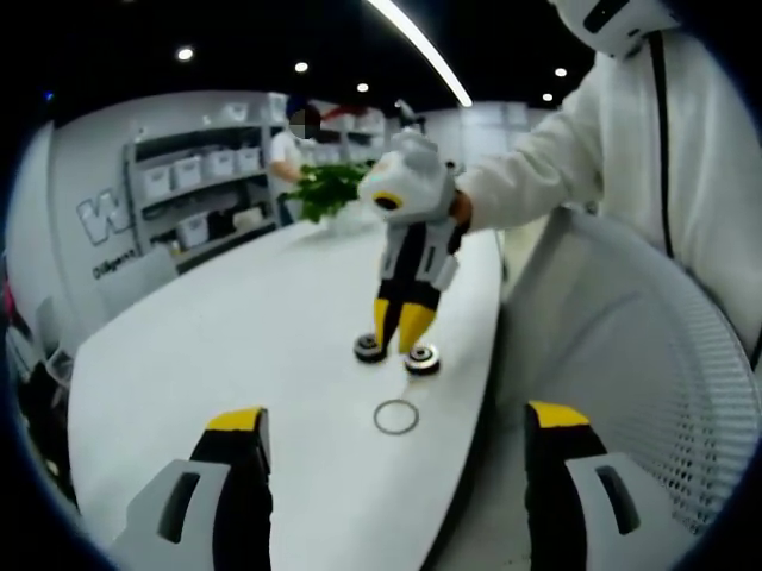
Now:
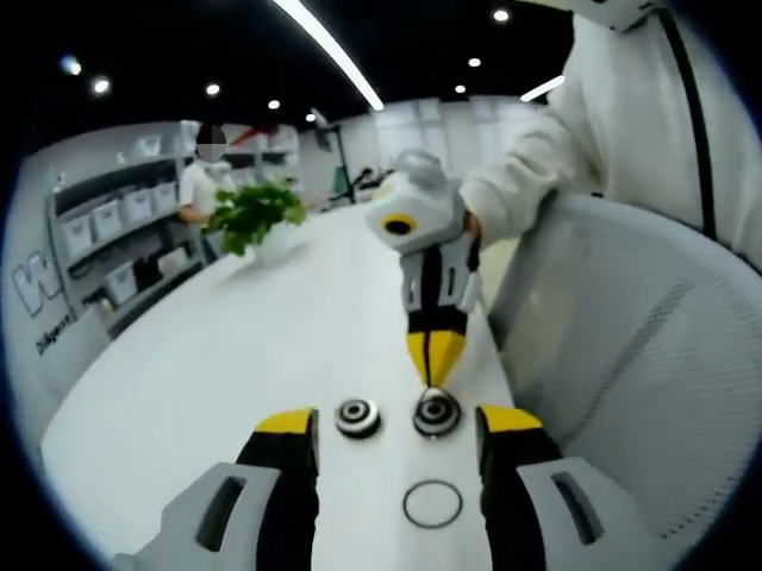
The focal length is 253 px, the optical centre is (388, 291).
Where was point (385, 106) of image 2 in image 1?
[473, 103]
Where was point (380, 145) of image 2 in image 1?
[465, 142]
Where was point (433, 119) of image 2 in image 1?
[520, 123]
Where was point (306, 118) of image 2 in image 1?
[394, 104]
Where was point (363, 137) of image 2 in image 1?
[449, 131]
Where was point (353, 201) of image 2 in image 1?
hidden
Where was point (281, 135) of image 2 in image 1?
[369, 117]
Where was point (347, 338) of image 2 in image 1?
hidden
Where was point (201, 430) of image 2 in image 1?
[252, 341]
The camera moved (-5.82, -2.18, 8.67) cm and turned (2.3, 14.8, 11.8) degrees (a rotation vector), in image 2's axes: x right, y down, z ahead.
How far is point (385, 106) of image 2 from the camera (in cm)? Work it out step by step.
In image 1: (473, 103)
Lens distortion: too large to triangulate
Depth ≈ 424.2 cm
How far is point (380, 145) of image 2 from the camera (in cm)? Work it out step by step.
In image 1: (465, 142)
Lens distortion: too large to triangulate
Depth ≈ 459.7 cm
